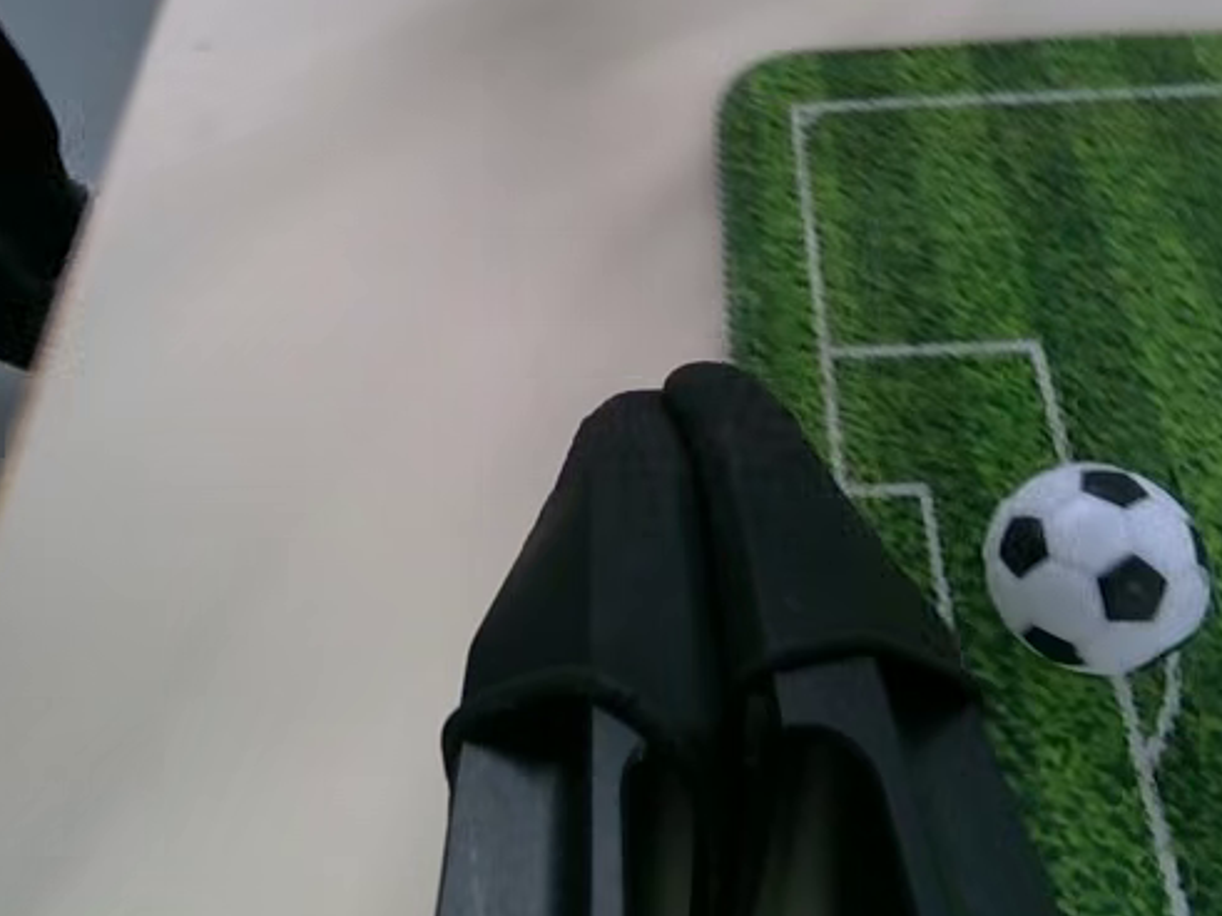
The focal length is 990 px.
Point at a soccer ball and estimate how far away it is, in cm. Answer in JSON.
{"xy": [1098, 573], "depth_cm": 11.1}
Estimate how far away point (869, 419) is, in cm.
14.1
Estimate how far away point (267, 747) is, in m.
0.120
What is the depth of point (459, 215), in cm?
16.4
